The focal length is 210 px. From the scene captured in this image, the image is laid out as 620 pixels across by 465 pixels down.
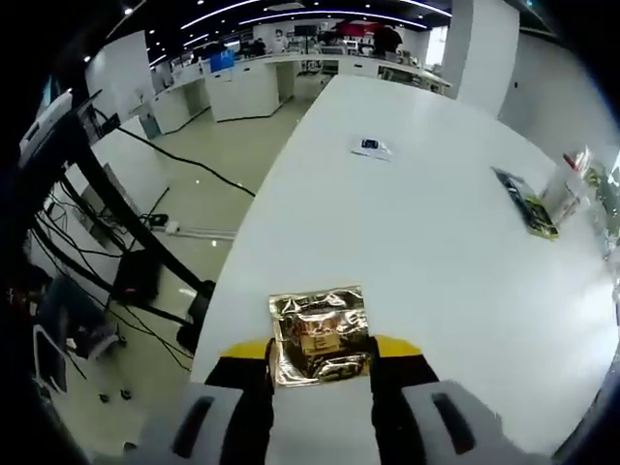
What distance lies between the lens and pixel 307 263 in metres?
0.156

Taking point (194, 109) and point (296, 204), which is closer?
point (296, 204)

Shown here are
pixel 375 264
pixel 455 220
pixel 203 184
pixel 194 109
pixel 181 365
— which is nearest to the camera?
pixel 375 264

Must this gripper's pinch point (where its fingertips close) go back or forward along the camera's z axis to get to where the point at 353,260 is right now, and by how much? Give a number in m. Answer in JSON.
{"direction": "forward", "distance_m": 0.033}

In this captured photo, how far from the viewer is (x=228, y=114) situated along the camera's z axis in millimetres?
2023

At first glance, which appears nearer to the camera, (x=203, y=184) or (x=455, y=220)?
(x=455, y=220)

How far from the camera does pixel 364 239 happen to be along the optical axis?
168 mm

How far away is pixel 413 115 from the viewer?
13.92 inches

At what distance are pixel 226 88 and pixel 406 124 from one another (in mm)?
2478

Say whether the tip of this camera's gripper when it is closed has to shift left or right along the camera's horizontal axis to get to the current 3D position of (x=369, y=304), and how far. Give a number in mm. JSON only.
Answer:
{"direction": "right", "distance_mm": 38}

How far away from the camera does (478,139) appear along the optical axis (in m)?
0.327

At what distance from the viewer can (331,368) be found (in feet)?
0.365

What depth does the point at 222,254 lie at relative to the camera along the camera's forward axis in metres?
1.049

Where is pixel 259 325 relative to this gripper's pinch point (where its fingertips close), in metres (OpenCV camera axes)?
(-0.039, 0.004, 0.004)

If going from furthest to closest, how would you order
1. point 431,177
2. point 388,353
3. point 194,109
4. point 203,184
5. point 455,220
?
point 194,109
point 203,184
point 431,177
point 455,220
point 388,353

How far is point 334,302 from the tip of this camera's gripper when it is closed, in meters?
0.020

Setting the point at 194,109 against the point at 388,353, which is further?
the point at 194,109

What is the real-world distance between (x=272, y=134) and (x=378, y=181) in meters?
1.972

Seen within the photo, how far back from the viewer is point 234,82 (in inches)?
64.72

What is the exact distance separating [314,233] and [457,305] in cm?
13.5

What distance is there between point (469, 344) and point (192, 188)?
5.859 feet

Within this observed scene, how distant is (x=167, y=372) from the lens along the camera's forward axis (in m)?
0.663

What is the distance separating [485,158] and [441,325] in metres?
0.362

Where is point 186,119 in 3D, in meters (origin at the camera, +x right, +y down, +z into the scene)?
(-2.058, -1.948, 2.213)

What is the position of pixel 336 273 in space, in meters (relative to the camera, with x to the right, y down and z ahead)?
(0.013, 0.021, 0.151)

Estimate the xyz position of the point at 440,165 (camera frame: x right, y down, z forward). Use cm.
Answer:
(17.2, -11.5, 23.9)

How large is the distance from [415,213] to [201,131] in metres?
2.855
